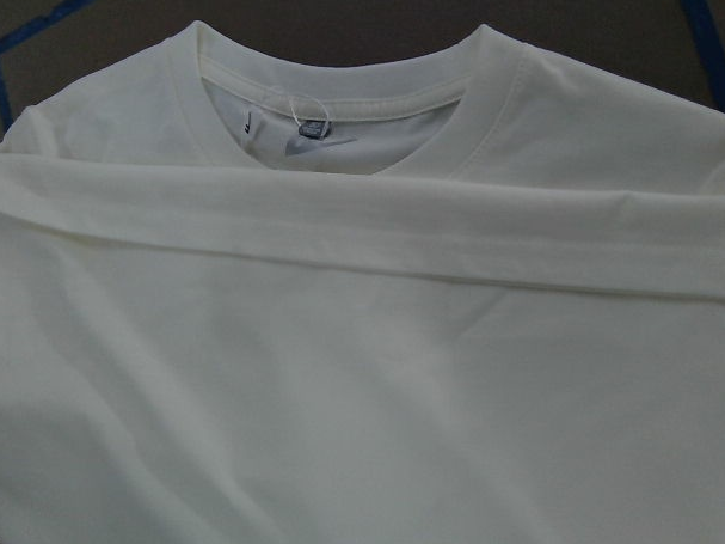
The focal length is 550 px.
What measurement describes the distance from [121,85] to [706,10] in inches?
12.13

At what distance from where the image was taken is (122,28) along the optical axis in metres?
0.33

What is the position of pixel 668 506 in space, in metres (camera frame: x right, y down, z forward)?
(0.136, 0.104, 0.246)

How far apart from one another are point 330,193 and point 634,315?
15.9cm

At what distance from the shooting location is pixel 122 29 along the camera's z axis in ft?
1.08

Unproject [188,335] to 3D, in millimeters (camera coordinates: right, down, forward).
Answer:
(-102, 37, 321)

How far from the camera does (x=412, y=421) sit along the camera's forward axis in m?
0.28

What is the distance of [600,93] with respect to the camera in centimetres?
25.5

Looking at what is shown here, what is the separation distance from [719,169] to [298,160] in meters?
0.20

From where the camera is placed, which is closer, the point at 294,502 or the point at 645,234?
the point at 645,234

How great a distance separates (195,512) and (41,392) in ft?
0.43

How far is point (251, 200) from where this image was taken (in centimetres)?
30.7

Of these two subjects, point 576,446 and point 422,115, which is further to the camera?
point 422,115

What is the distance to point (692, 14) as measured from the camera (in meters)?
0.24

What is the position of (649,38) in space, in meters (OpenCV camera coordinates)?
(0.130, -0.106, 0.250)

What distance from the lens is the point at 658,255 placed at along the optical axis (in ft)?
0.81

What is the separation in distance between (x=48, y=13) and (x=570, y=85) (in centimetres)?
31.9

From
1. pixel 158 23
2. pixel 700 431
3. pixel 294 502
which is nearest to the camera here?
pixel 700 431

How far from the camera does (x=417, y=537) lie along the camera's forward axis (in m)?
0.28

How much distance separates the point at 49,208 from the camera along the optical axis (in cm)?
34.8

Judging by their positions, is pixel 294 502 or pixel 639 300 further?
pixel 294 502

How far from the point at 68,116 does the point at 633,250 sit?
1.082 feet

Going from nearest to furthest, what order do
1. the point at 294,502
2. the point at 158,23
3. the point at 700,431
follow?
1. the point at 700,431
2. the point at 294,502
3. the point at 158,23
